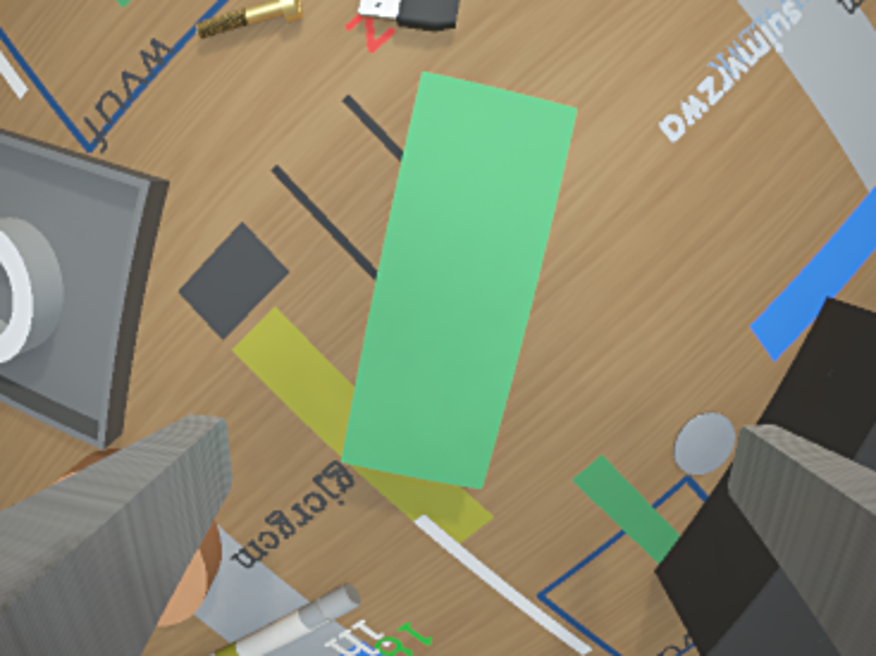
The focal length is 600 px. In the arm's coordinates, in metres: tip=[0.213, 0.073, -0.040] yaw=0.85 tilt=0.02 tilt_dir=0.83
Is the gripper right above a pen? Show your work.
Pen: at (258, 642)
Where the gripper would land: (472, 375)
Error right in the image ≈ -0.076 m
Error up in the image ≈ -0.127 m
Image right, in the arm's axes = (cos(yaw), sin(yaw)) = (cos(0.85), sin(0.85)) = (0.660, 0.751)
Image up, in the arm's axes = (-sin(yaw), cos(yaw)) = (-0.751, 0.660)
Move = error right · image right + error up · image up = -0.076 · (0.660, 0.751) + (-0.127) · (-0.751, 0.660) = (0.045, -0.141) m
New position = tip + move = (0.213, 0.073) + (0.045, -0.141) = (0.258, -0.068) m
Distance to move = √(0.045² + (-0.141)²) = 0.148 m
Lined up (within 0.02 m)? 0.148 ≥ 0.02, so no
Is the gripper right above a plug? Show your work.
Plug: at (411, 3)
Where the gripper would land: (472, 375)
Error right in the image ≈ -0.019 m
Error up in the image ≈ 0.103 m
Image right, in the arm's axes = (cos(yaw), sin(yaw)) = (cos(0.85), sin(0.85)) = (0.660, 0.751)
Image up, in the arm's axes = (-sin(yaw), cos(yaw)) = (-0.751, 0.660)
Move = error right · image right + error up · image up = -0.019 · (0.660, 0.751) + 0.103 · (-0.751, 0.660) = (-0.090, 0.054) m
New position = tip + move = (0.213, 0.073) + (-0.090, 0.054) = (0.123, 0.127) m
Distance to move = √((-0.090)² + 0.054²) = 0.105 m
Lined up (within 0.02 m)? 0.105 ≥ 0.02, so no
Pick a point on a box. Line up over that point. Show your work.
Box: at (862, 416)
Where the gripper would land: (472, 375)
Error right in the image ≈ 0.120 m
Error up in the image ≈ -0.012 m
Image right, in the arm's axes = (cos(yaw), sin(yaw)) = (cos(0.85), sin(0.85)) = (0.660, 0.751)
Image up, in the arm's axes = (-sin(yaw), cos(yaw)) = (-0.751, 0.660)
Move = error right · image right + error up · image up = 0.120 · (0.660, 0.751) + (-0.012) · (-0.751, 0.660) = (0.088, 0.082) m
New position = tip + move = (0.213, 0.073) + (0.088, 0.082) = (0.301, 0.155) m
Distance to move = √(0.088² + 0.082²) = 0.120 m
Lined up before the move (within 0.02 m)? 0.120 ≥ 0.02, so no
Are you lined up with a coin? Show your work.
Coin: at (702, 442)
Where the gripper would land: (472, 375)
Error right in the image ≈ 0.088 m
Error up in the image ≈ -0.038 m
Image right, in the arm's axes = (cos(yaw), sin(yaw)) = (cos(0.85), sin(0.85)) = (0.660, 0.751)
Image up, in the arm's axes = (-sin(yaw), cos(yaw)) = (-0.751, 0.660)
Move = error right · image right + error up · image up = 0.088 · (0.660, 0.751) + (-0.038) · (-0.751, 0.660) = (0.087, 0.041) m
New position = tip + move = (0.213, 0.073) + (0.087, 0.041) = (0.300, 0.114) m
Distance to move = √(0.087² + 0.041²) = 0.096 m
Lined up (within 0.02 m)? 0.096 ≥ 0.02, so no
